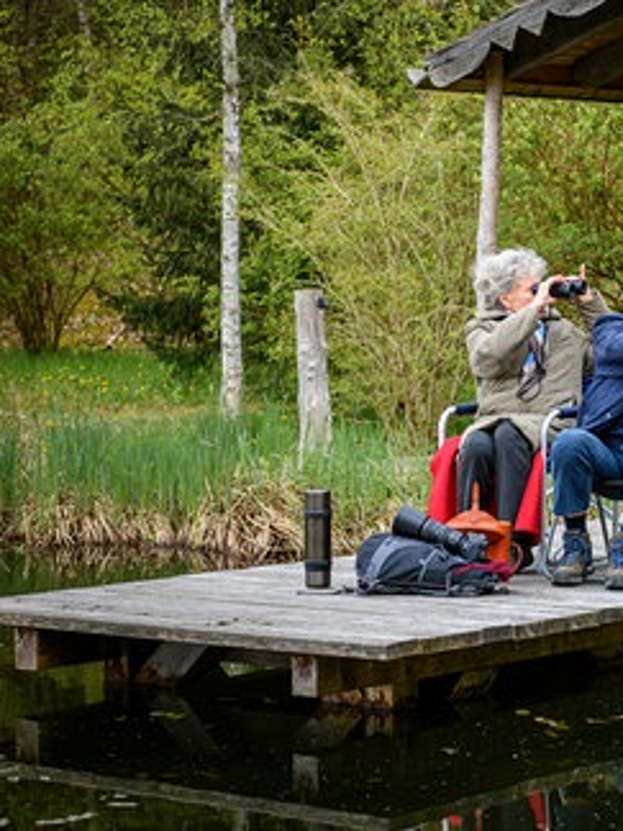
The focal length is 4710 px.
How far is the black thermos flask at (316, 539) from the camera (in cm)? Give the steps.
Edges: (317, 489), (317, 590)
True span ≈ 35.6 cm
Span in the image = 590 − 489 = 101 px
Depth = focal length × true span / span in the image = 4710 × 35.6 / 101 = 1660.2 cm
